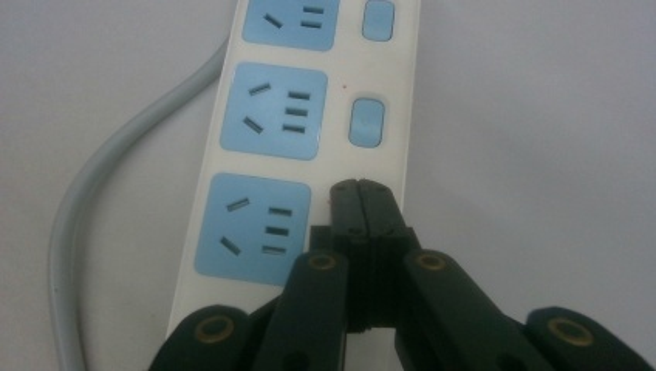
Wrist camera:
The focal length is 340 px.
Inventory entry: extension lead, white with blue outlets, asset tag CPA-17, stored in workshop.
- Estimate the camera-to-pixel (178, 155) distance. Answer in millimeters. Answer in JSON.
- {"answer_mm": 144}
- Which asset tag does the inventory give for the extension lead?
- The asset tag is CPA-17.
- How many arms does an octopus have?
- An octopus has eight arms.
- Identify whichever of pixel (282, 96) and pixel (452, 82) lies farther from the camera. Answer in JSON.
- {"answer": "pixel (452, 82)"}
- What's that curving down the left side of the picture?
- A grey cable
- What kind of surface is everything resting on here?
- It's a plain, pale surface.
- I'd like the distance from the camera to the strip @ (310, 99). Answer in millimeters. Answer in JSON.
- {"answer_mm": 119}
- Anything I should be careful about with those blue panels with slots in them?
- Keep fingers and metal out of the slots
